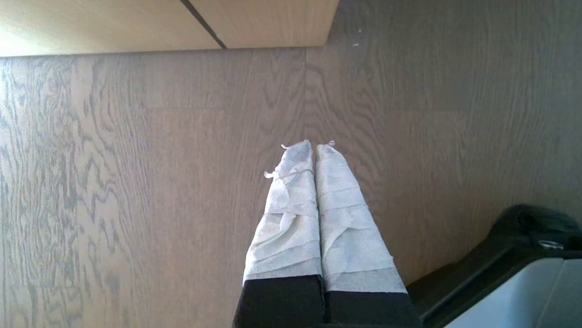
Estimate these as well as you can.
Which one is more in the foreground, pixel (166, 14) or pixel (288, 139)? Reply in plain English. Between pixel (166, 14) and pixel (288, 139), the one that comes first in depth is pixel (166, 14).
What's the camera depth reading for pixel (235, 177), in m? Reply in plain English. The range from the camera to pixel (235, 177) is 0.592 m.
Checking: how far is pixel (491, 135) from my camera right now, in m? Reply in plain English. The photo places pixel (491, 135) at a depth of 0.586 m.
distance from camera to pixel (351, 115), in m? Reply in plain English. Pixel (351, 115) lies at roughly 0.584 m from the camera.
